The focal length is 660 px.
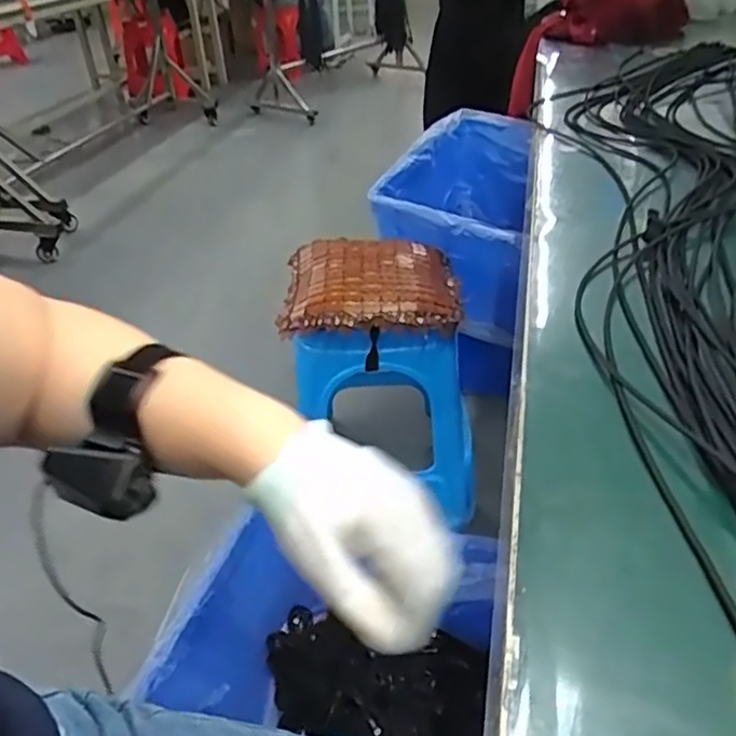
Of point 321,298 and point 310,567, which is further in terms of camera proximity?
point 321,298

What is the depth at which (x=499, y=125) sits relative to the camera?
139.3 cm

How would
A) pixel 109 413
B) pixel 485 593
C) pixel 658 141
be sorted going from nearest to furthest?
pixel 109 413 < pixel 658 141 < pixel 485 593

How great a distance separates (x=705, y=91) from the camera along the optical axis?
1048mm

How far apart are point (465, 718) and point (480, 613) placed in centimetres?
14.9

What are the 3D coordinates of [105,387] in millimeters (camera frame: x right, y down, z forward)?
(-148, 11, 373)

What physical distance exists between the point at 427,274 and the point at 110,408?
79.8 cm

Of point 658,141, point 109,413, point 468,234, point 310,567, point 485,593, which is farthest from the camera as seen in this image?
point 468,234

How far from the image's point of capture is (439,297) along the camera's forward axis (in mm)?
1074

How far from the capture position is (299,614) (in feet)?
3.631

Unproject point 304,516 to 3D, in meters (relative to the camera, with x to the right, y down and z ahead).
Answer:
(-0.031, 0.072, 0.322)

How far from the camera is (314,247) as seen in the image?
118.8 centimetres

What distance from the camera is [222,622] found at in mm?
965

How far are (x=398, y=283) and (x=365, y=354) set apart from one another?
0.422ft

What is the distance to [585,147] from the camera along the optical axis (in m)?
0.849

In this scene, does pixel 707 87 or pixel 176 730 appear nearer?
pixel 176 730

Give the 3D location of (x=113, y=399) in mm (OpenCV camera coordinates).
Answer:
(-142, 18, 371)

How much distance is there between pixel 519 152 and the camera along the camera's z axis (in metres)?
1.377

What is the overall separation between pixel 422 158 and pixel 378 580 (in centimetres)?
112.4

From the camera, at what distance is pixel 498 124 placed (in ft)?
4.569

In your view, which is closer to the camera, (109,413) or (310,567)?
(310,567)

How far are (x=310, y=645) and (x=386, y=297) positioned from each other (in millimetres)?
566

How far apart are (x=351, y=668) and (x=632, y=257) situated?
0.744 meters
